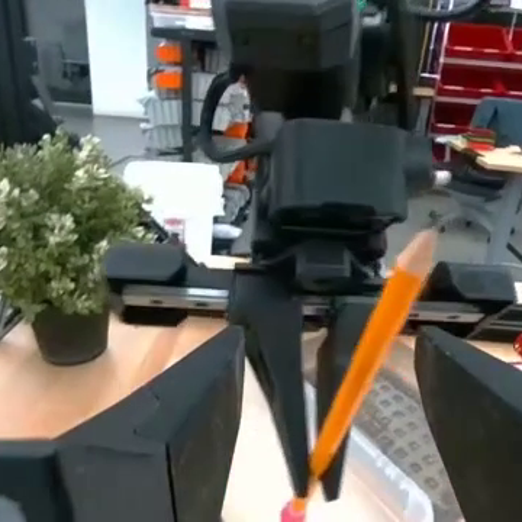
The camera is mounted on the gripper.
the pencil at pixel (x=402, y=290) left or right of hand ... Right.
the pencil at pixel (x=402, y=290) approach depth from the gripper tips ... 0.015 metres.
